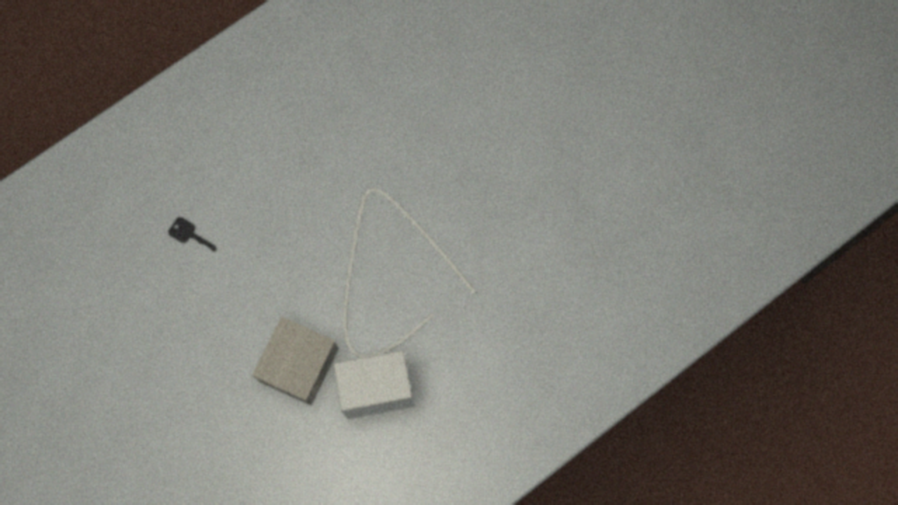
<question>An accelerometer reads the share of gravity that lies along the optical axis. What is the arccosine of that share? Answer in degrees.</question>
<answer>15</answer>
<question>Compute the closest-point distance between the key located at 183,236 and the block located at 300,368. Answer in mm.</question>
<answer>106</answer>
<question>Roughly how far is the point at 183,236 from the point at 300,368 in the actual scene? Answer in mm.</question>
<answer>195</answer>
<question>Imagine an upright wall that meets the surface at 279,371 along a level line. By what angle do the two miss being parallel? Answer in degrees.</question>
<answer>90</answer>
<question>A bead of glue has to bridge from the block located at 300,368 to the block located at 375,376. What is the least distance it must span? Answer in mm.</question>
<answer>12</answer>
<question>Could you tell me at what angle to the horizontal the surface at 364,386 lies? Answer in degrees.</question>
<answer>0</answer>
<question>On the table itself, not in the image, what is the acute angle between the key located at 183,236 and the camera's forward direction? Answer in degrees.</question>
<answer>58</answer>
